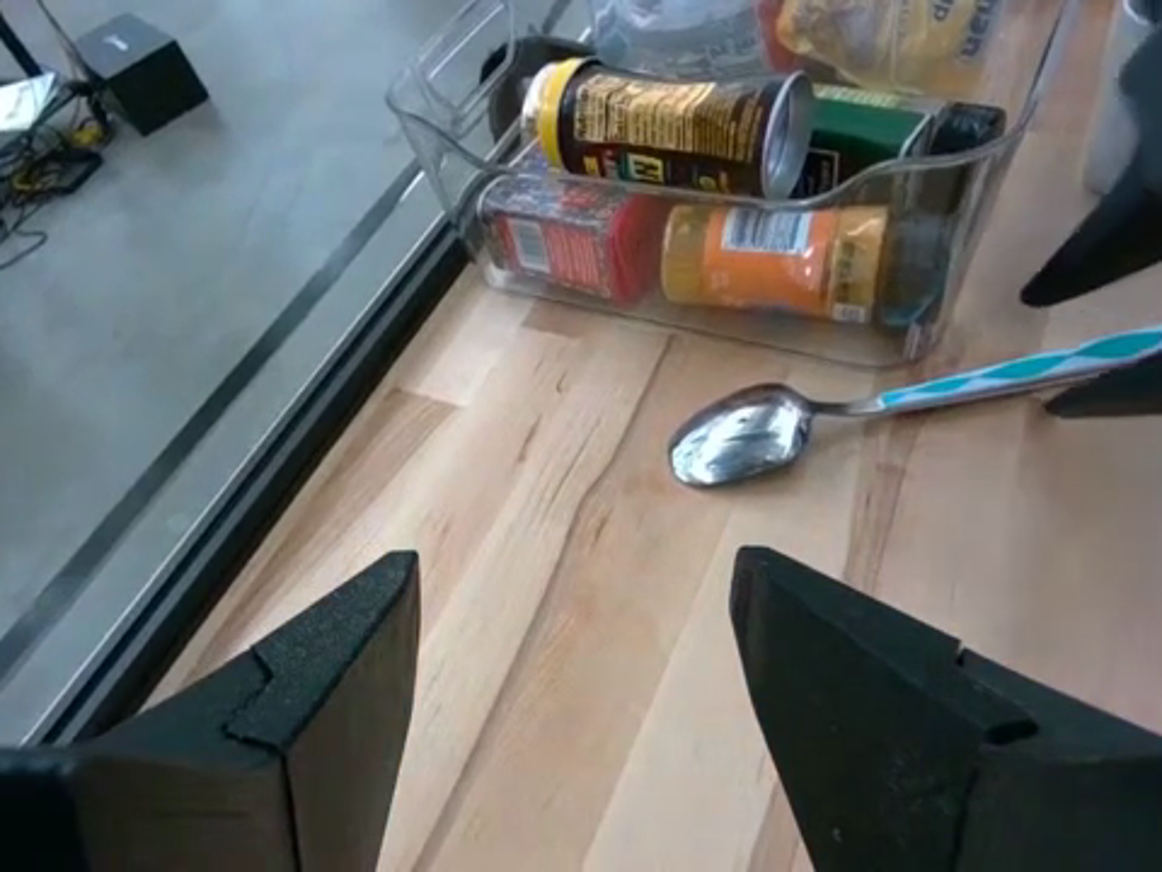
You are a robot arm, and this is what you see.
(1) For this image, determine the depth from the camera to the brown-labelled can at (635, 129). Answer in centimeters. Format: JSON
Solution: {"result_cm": 32.4}
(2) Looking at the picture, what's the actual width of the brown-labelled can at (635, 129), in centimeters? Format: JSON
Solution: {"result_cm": 4.0}
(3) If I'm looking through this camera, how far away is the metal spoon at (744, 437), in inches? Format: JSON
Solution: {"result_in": 12.4}
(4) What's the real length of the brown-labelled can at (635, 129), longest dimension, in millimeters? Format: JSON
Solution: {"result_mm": 125}
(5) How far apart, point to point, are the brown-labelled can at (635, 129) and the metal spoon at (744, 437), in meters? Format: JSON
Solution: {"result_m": 0.135}
